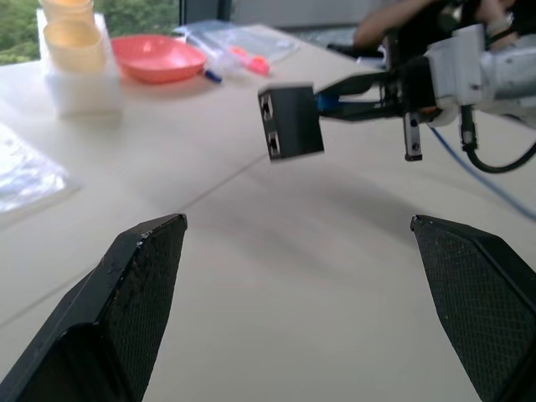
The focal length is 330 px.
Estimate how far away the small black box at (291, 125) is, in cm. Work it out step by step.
True span ~ 5.4 cm
Endpoints: (285, 87), (297, 155)
Span in pixels = sqrt((297 - 285)**2 + (155 - 87)**2) = 69 px
Distance from the camera = focal length * true span / span in pixels = 330 * 5.4 / 69 = 25.8 cm
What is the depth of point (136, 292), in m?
0.067
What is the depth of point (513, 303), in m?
0.060
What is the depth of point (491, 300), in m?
0.066
